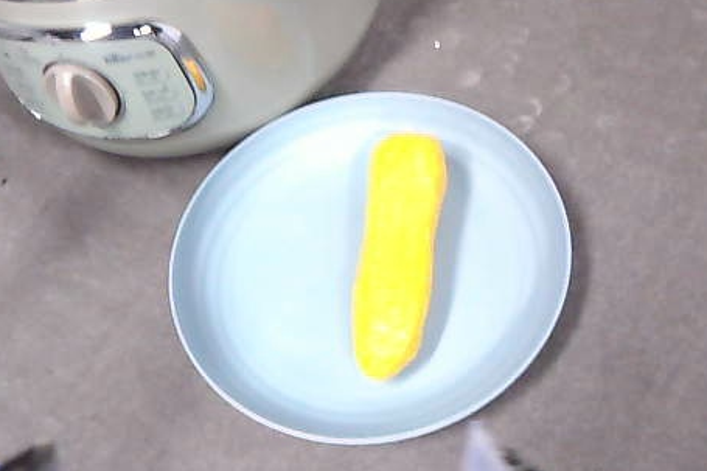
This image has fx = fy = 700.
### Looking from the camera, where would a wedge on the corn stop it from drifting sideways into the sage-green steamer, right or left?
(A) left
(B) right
(A)

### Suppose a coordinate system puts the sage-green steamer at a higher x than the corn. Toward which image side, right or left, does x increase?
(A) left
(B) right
(A)

